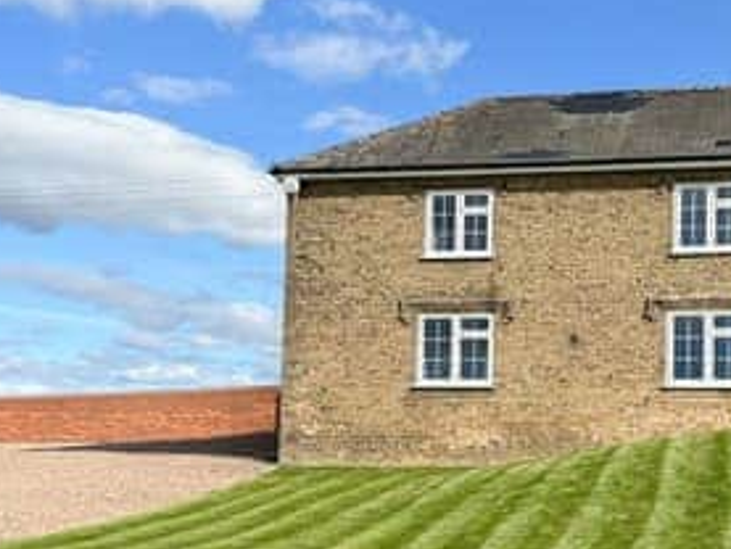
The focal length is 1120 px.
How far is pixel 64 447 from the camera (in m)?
36.5

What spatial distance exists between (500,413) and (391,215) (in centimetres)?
542

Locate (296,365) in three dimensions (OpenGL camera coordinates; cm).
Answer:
(-159, -219, -2695)

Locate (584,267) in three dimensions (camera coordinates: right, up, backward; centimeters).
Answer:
(499, 16, -2512)

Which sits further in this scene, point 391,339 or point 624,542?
point 391,339

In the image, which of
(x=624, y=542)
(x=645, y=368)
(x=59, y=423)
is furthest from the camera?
(x=59, y=423)

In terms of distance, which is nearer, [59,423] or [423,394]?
[423,394]

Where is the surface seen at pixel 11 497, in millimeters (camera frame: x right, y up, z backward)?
(-6646, -4267, -21980)

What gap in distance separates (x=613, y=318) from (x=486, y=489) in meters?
7.35

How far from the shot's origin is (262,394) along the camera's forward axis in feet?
124

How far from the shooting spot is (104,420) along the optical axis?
4014 cm

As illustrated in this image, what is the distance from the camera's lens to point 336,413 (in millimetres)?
26494

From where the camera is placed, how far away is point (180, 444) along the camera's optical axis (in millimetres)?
35535

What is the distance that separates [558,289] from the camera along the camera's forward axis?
2523 cm

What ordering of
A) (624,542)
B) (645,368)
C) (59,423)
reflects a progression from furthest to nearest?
(59,423), (645,368), (624,542)

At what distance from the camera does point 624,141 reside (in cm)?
2582

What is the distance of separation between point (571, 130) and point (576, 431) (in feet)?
24.3

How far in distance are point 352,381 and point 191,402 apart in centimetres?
1379

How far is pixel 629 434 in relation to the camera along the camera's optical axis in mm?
24126

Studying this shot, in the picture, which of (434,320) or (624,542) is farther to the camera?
(434,320)

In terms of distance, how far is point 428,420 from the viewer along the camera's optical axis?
25.8 meters

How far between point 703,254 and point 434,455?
7622mm

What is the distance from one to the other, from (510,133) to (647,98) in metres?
3.80
